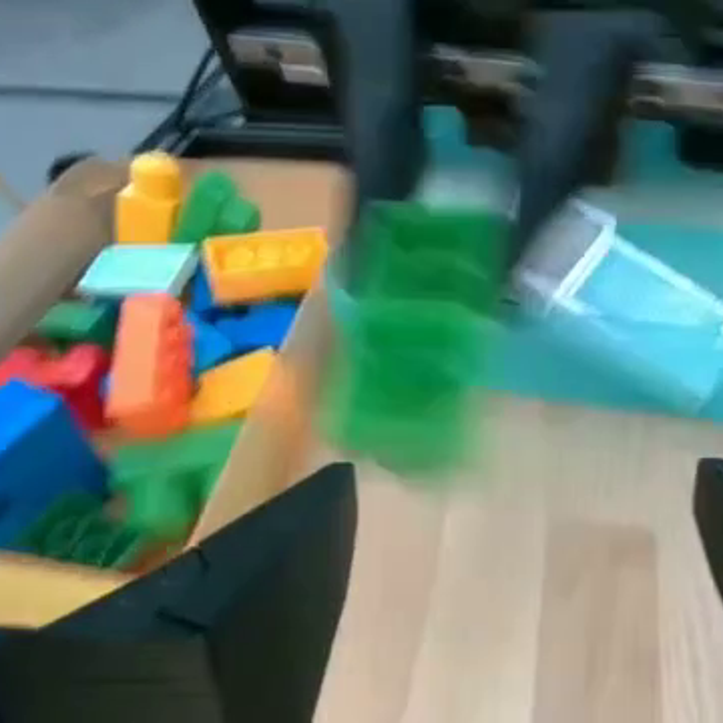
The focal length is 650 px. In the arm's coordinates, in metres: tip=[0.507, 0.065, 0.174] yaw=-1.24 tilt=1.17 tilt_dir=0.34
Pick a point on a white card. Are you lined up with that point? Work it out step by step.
White card: at (627, 302)
Going straight down, the gripper lands: below the picture
Offset right in the picture ≈ 0.071 m
Offset up in the picture ≈ 0.197 m
Picture right, in the arm's axes = (cos(yaw), sin(yaw)) = (cos(-1.24), sin(-1.24)) = (0.325, -0.946)
Picture up, in the arm's axes = (-sin(yaw), cos(yaw)) = (0.946, 0.325)
Move = offset right × picture right + offset up × picture up = 0.071 × (0.325, -0.946) + 0.197 × (0.946, 0.325) = (0.209, -0.003) m
Goal = tip + move = (0.507, 0.065) + (0.209, -0.003) = (0.716, 0.062) m
Length of the move = √(0.209² + (-0.003)²) = 0.209 m
Lined up (within 0.02 m)? 0.209 ≥ 0.02, so no
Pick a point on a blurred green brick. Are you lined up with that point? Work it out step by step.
Blurred green brick: at (412, 332)
Going straight down, the gripper lands: below the picture
Offset right in the picture ≈ -0.020 m
Offset up in the picture ≈ 0.031 m
Picture right, in the arm's axes = (cos(yaw), sin(yaw)) = (cos(-1.24), sin(-1.24)) = (0.325, -0.946)
Picture up, in the arm's axes = (-sin(yaw), cos(yaw)) = (0.946, 0.325)
Move = offset right × picture right + offset up × picture up = -0.020 × (0.325, -0.946) + 0.031 × (0.946, 0.325) = (0.023, 0.029) m
Goal = tip + move = (0.507, 0.065) + (0.023, 0.029) = (0.530, 0.094) m
Length of the move = √(0.023² + 0.029²) = 0.037 m
Lined up (within 0.02 m)? 0.037 ≥ 0.02, so no
